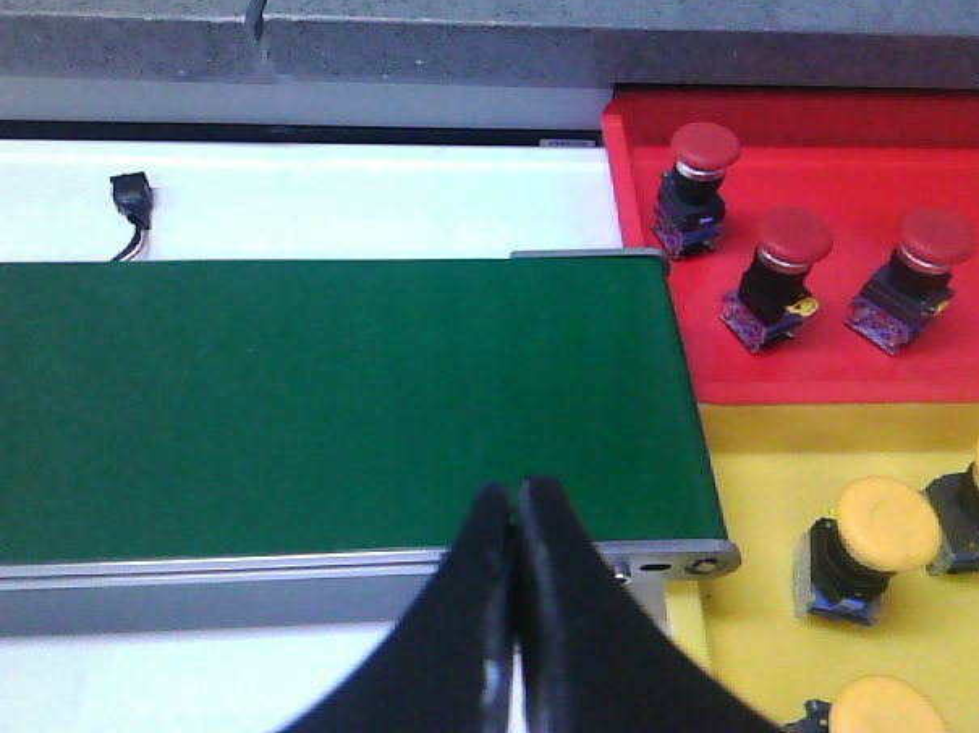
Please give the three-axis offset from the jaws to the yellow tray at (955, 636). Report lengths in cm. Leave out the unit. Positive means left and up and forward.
-18.7, -17.7, 18.2
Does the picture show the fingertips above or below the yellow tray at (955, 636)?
above
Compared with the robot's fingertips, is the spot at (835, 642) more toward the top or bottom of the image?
bottom
